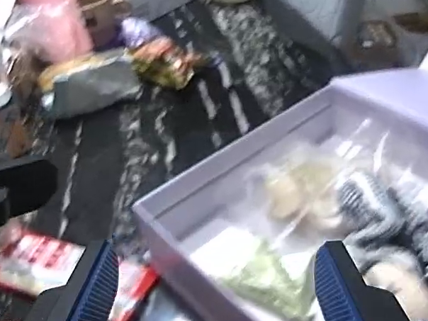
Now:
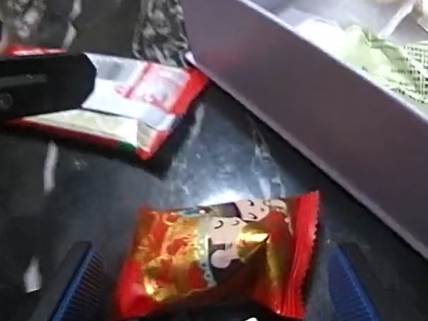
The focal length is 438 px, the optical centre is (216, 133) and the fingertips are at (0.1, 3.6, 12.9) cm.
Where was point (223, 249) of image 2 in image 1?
out of view
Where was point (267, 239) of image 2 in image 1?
out of view
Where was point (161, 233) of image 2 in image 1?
out of view
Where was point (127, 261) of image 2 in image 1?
out of view
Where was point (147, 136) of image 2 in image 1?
[118, 313]
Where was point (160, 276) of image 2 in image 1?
out of view
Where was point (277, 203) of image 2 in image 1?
out of view
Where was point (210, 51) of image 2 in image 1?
[159, 259]
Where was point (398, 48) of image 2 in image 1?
[281, 258]
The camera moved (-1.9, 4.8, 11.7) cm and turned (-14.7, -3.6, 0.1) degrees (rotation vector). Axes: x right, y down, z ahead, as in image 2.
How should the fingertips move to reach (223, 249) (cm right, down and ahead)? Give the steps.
Same point in image 1: out of view, so can't triangulate
Depth ≈ 12.3 cm
Right of the camera = (x - centre x) · depth / focal length = (223 - 216) · 12.3 / 438 = 0.2 cm
Down from the camera = (y - centre y) · depth / focal length = (249 - 133) · 12.3 / 438 = 3.3 cm
From the fingertips = (right, down, depth) - fingertips = (0.2, 3.3, 12.3) - (0.1, 3.6, 12.9) = (0.1, -0.3, -0.6) cm
Would the fingertips close on that exact spot? yes
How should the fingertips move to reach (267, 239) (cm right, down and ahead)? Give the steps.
Same point in image 1: out of view, so can't triangulate
Depth ≈ 12.5 cm
Right of the camera = (x - centre x) · depth / focal length = (267 - 216) · 12.5 / 438 = 1.5 cm
Down from the camera = (y - centre y) · depth / focal length = (239 - 133) · 12.5 / 438 = 3.0 cm
From the fingertips = (right, down, depth) - fingertips = (1.5, 3.0, 12.5) - (0.1, 3.6, 12.9) = (1.4, -0.6, -0.4) cm
Would the fingertips close on that exact spot? yes
